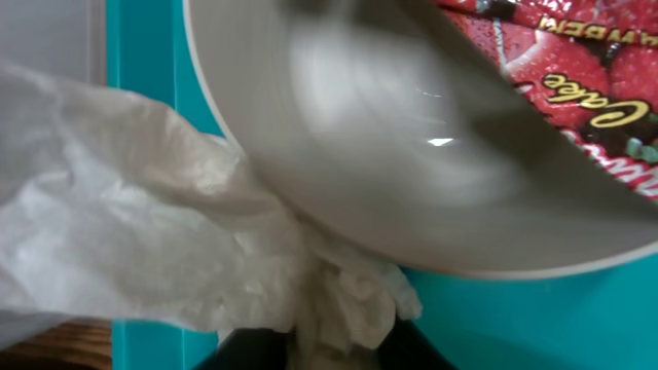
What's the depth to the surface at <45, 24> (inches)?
About 5.3 in

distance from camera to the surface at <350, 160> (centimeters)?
About 10.7 cm

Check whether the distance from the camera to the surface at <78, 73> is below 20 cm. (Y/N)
Y

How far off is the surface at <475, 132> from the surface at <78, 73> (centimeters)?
About 15.1 cm

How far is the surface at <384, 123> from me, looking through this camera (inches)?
About 4.3 in

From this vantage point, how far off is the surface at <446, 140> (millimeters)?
About 106 mm

